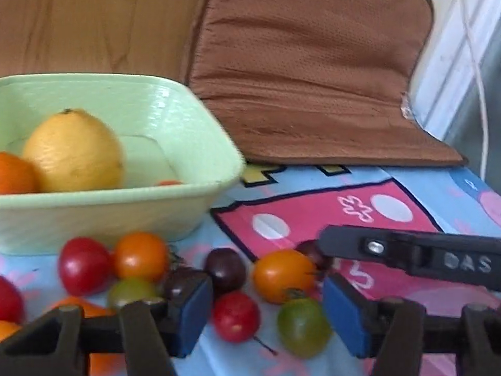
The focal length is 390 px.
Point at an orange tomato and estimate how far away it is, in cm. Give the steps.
Position in the image: (286, 270)
Endpoints: (254, 286), (314, 263)
Apparent size = √((314 − 254)² + (286 − 263)²) = 64 px
Real size ≈ 3.5 cm
Depth = focal length × real size ÷ apparent size = 390 × 3.5 ÷ 64 = 21.3 cm
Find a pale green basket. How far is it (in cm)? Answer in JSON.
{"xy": [168, 133], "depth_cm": 30.0}
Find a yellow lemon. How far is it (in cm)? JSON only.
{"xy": [74, 152], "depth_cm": 18.4}
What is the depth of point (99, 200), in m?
0.16
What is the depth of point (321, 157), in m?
0.35
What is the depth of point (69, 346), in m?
0.07
